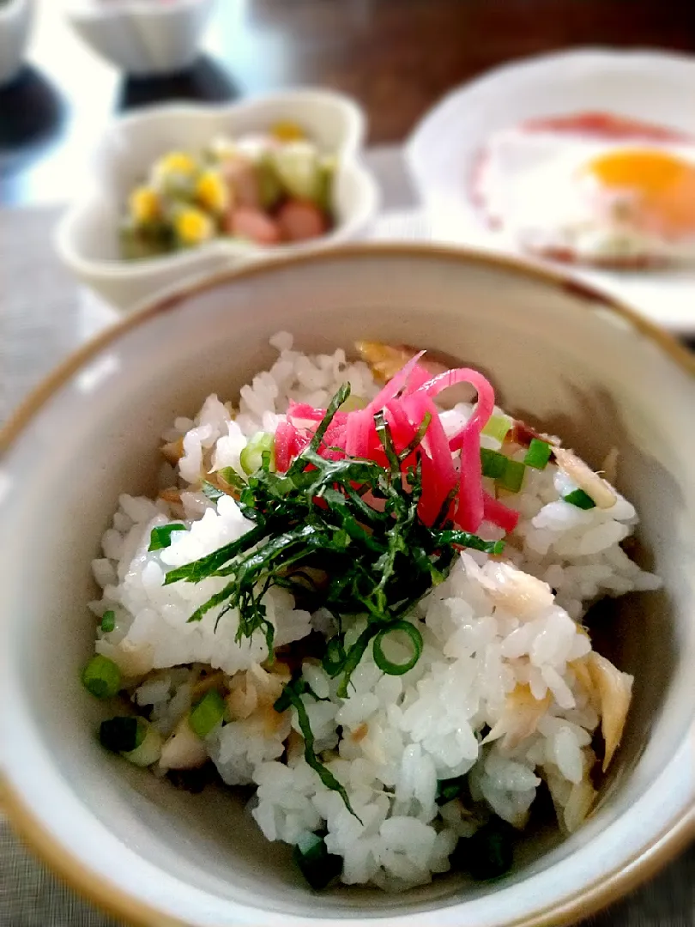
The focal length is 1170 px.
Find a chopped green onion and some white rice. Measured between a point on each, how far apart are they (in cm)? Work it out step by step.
Chopped green onion: at (384, 659), depth ≈ 19.8 cm
White rice: at (374, 708), depth ≈ 20.1 cm
Offset in the image plane ≈ 0.9 cm
Depth offset = 20.1 − 19.8 = 0.3 cm
Distance = √(offset in the image plane² + depth offset²) = √(0.9² + 0.3²) = 0.9 cm
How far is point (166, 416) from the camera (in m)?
0.23
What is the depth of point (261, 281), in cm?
22.5
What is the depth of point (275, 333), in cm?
23.1
